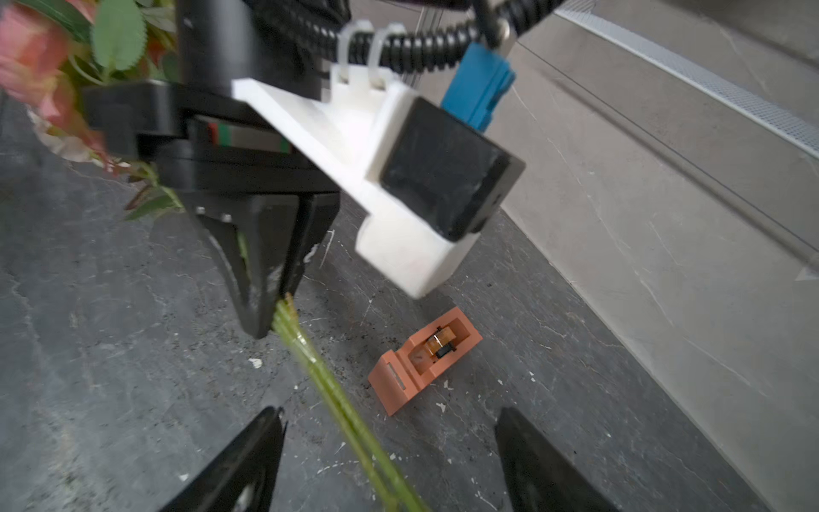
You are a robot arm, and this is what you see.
Query: To make the bouquet's bounding box enclose the orange dispenser as well, do you extend it on the right or left side?
1) right 2) left
Result: 1
Query: If a robot that mixes up left and right were told to grab the one on the right in this view, which of the bouquet or the orange dispenser would it grab?
1) the orange dispenser 2) the bouquet
Result: 2
Query: A laser rangefinder at the camera fires one pulse that strikes both the orange dispenser and the bouquet. Does the reflection off the orange dispenser come back earlier?
1) yes 2) no
Result: 2
Query: With one ping from a sonar on the camera, would it pick up the echo off the orange dispenser before the one off the bouquet?
1) yes 2) no
Result: 2
